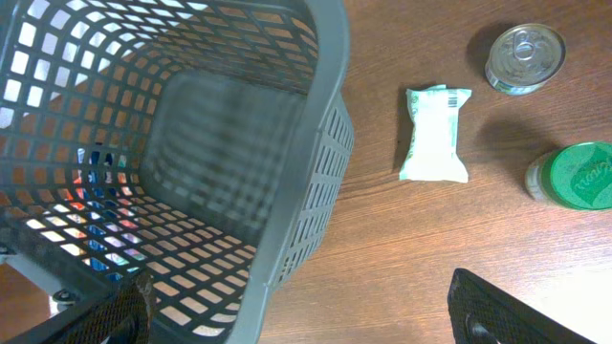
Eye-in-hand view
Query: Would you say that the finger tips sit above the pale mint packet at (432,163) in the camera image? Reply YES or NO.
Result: NO
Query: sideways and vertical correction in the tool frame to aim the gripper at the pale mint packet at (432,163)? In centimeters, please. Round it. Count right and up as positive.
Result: [16, -8]
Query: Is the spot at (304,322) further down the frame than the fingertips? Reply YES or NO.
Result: YES
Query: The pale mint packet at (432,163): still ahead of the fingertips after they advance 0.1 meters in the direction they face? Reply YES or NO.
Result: YES
